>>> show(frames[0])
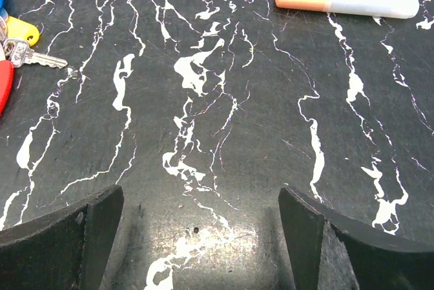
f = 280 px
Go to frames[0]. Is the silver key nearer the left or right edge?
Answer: Left
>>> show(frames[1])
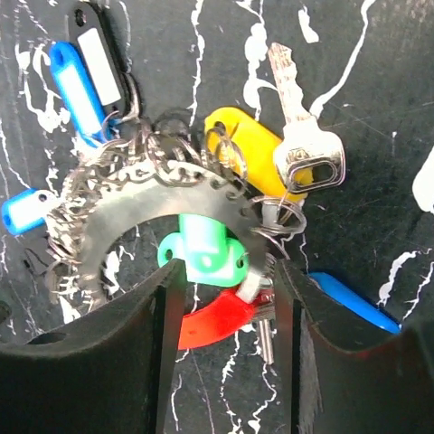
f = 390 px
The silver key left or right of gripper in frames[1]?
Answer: Right
